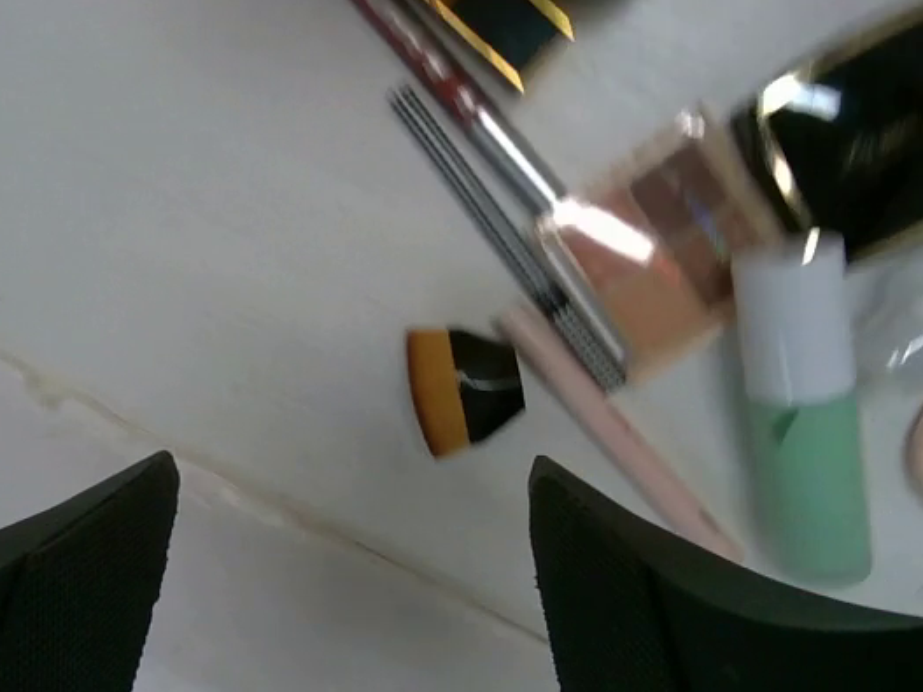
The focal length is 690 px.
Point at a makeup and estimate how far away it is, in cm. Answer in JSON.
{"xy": [522, 324], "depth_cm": 24.8}
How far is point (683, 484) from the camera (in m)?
0.257
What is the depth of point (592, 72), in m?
0.228
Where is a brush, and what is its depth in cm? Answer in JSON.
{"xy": [463, 375], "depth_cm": 23.7}
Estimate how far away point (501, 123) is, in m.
0.226
